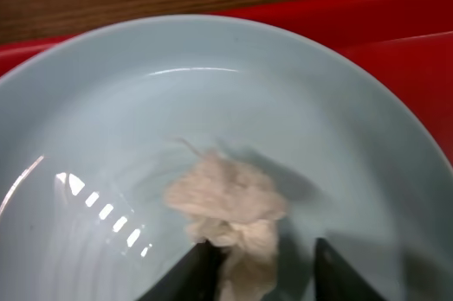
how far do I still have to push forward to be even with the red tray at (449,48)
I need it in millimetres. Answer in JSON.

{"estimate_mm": 55}

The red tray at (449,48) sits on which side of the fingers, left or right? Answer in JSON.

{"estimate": "right"}

